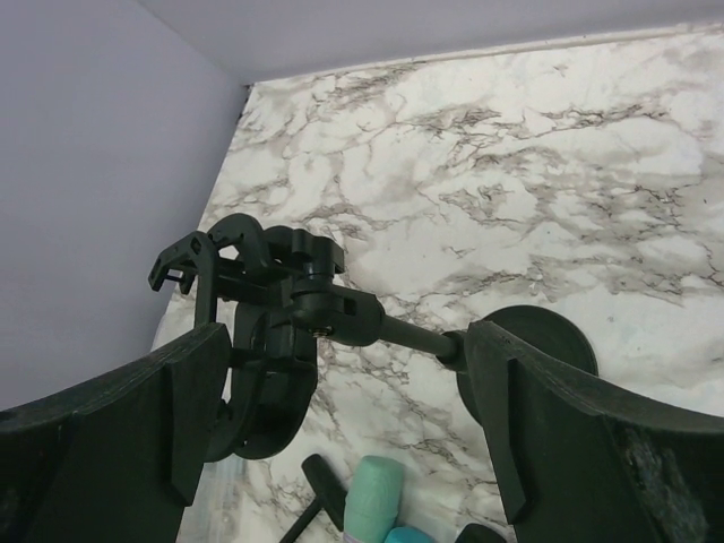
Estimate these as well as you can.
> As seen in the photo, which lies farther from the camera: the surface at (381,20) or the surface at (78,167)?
surface at (78,167)
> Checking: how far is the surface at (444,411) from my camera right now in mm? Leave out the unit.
391
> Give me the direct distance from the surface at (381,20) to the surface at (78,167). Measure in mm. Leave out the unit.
437
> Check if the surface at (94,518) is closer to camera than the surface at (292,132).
Yes.
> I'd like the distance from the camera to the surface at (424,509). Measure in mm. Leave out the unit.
376
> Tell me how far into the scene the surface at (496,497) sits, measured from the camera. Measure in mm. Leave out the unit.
348
